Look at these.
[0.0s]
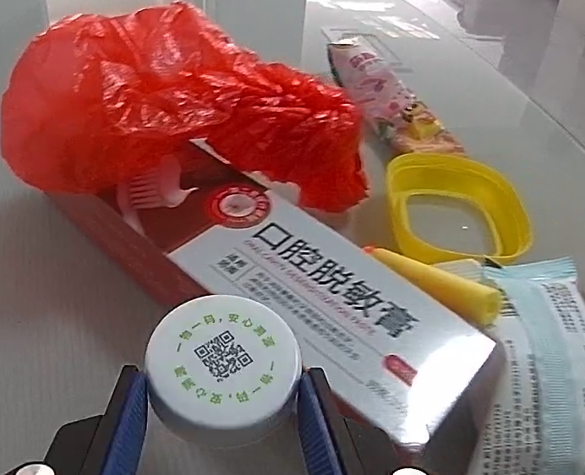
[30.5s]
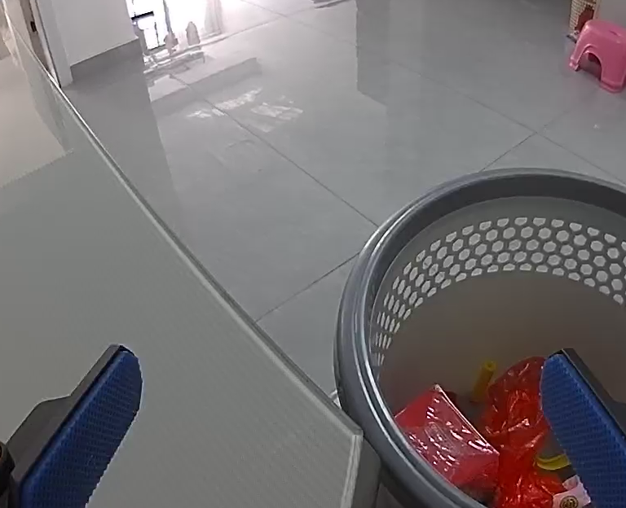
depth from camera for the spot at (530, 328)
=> Approximately 39.3 centimeters.
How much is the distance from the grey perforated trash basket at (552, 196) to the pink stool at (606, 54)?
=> The distance is about 195.3 centimeters.
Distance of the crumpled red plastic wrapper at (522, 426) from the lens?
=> It's 33.0 centimeters away.
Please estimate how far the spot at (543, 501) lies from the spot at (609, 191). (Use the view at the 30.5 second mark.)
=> Estimated: 24.3 centimeters.
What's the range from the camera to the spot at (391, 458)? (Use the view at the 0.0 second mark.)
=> 8.6 centimeters.
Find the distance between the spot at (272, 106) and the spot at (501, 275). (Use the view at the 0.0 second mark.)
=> My estimate is 11.3 centimeters.
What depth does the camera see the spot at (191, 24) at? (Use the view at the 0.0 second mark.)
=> The spot at (191, 24) sits about 19.5 centimeters away.
